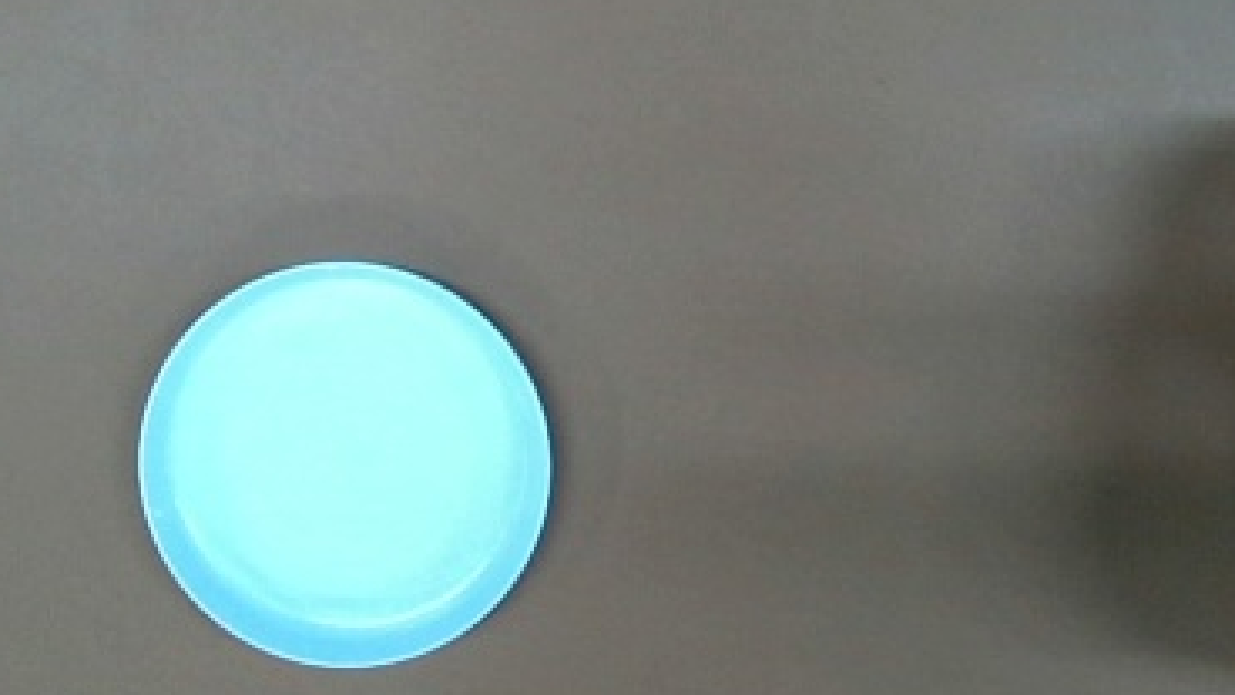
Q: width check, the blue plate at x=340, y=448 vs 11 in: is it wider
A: no
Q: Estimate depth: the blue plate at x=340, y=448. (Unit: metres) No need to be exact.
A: 0.60 m
